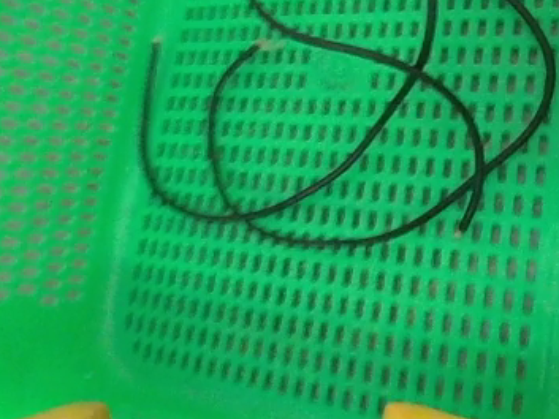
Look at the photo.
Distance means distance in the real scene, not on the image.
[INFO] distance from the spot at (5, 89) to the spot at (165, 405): 5.7in
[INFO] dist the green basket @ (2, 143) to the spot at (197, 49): 4.1in
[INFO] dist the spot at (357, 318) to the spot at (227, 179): 3.3in
